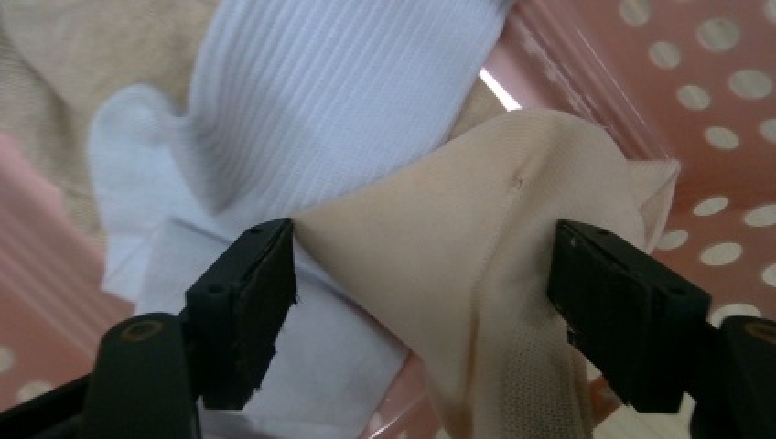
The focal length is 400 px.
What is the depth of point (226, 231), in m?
0.108
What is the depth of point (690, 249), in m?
0.110
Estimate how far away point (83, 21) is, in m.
0.097
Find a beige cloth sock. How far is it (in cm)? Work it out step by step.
Position in the image: (432, 242)
Edges: (426, 372), (517, 111)
Apparent size = sqrt((517 - 426)**2 + (372 - 111)**2) = 276 px
Real size ~ 6.9 cm
Distance = focal length * real size / apparent size = 400 * 6.9 / 276 = 10.0 cm
